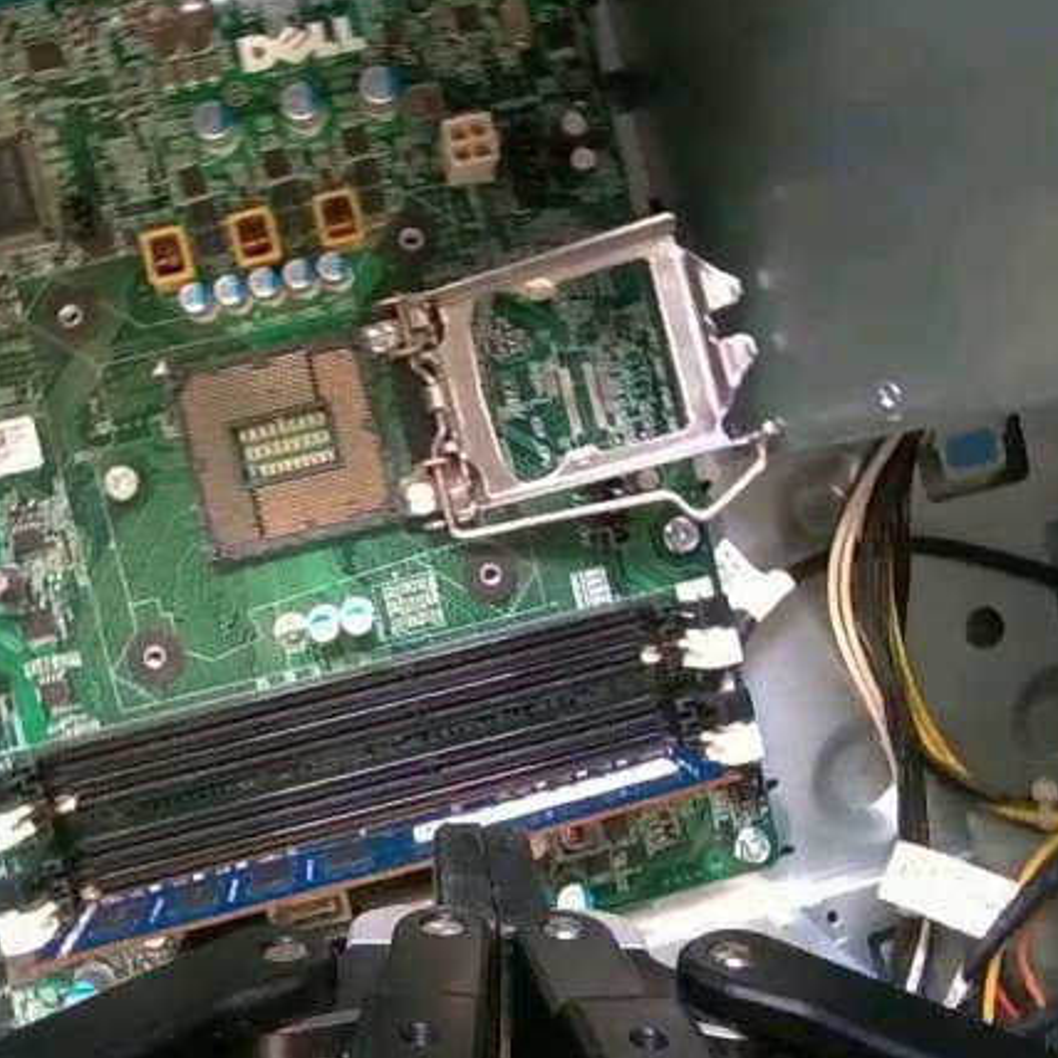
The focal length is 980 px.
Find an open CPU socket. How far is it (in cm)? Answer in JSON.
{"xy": [268, 444], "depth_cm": 21.1}
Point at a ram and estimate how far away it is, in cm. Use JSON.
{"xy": [236, 890], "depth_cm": 19.3}
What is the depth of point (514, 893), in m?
0.13
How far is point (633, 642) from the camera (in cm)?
21.1
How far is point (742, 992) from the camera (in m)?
0.10
